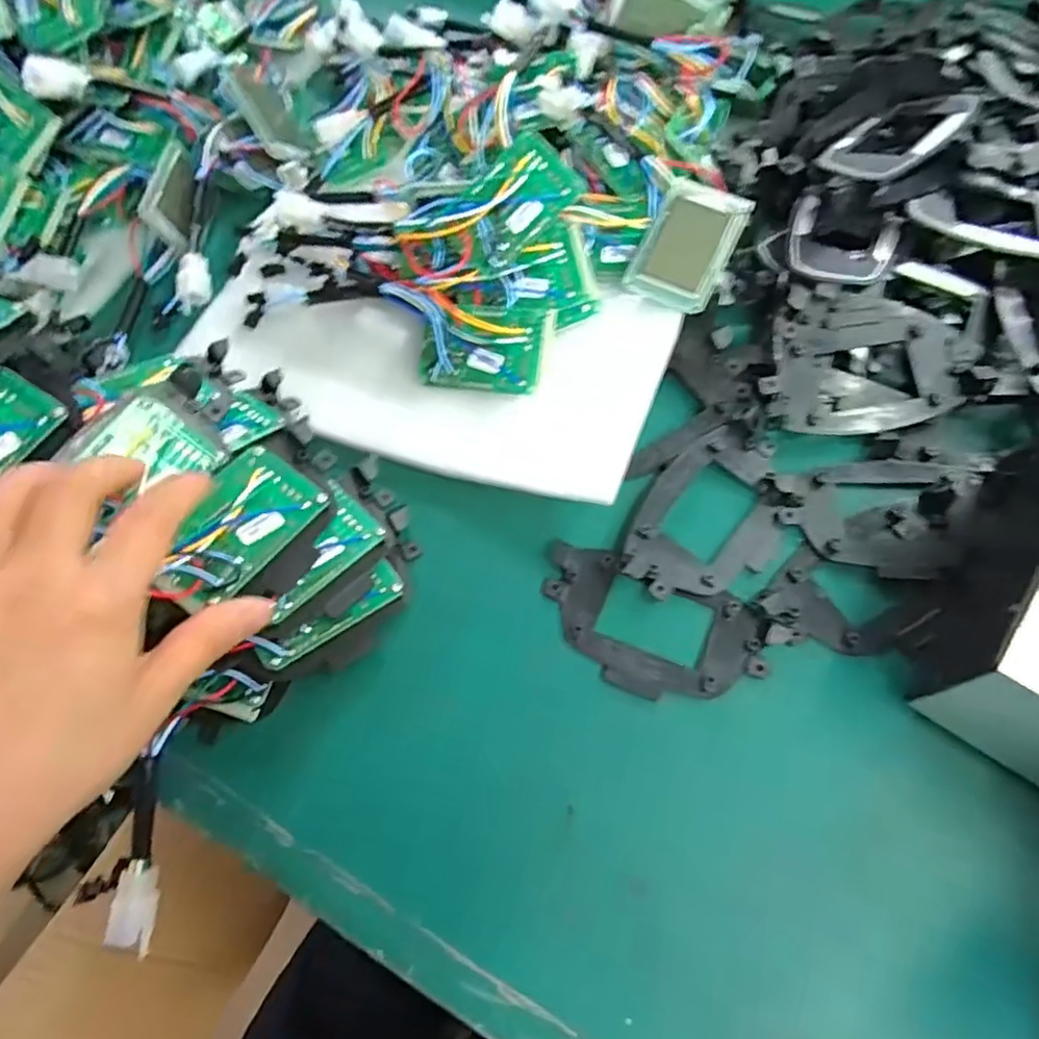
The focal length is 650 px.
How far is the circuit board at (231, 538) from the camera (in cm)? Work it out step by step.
Edges: (291, 464), (185, 609)
Physical size ≈ 8.6 cm
Size in the image = √((291 - 185)² + (609 - 464)²) = 180 px
Distance = focal length · physical size / size in the image = 650 · 8.6 / 180 = 31.1 cm
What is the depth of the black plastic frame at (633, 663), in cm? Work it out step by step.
Edges: (541, 588), (763, 672)
Physical size ≈ 12.0 cm
Size in the image = √((763 - 541)² + (672 - 588)²) = 237 px
Distance = focal length · physical size / size in the image = 650 · 12.0 / 237 = 32.9 cm
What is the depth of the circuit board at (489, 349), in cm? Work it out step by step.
Edges: (421, 350), (546, 350)
Physical size ≈ 7.3 cm
Size in the image = 546 - 421 = 125 px
Distance = focal length · physical size / size in the image = 650 · 7.3 / 125 = 38.0 cm
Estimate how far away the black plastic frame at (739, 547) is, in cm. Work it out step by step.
Edges: (708, 435), (708, 597)
Physical size ≈ 8.6 cm
Size in the image = 597 - 435 = 162 px
Distance = focal length · physical size / size in the image = 650 · 8.6 / 162 = 34.5 cm
